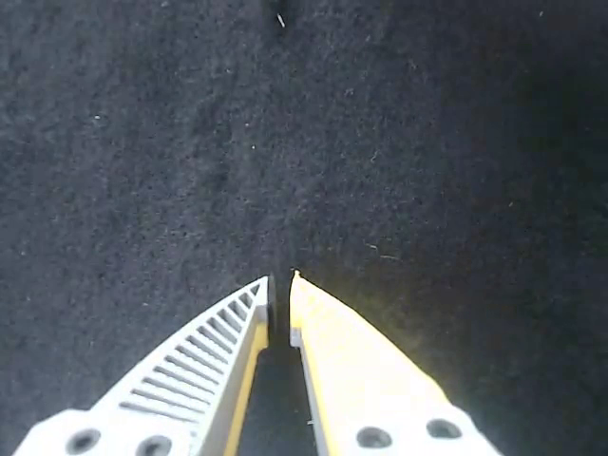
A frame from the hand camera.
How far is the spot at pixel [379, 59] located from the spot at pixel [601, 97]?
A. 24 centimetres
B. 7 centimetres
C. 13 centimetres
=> B
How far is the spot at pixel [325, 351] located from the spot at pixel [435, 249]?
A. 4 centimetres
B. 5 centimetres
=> B
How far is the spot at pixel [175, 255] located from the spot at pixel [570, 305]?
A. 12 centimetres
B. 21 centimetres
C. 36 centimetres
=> A
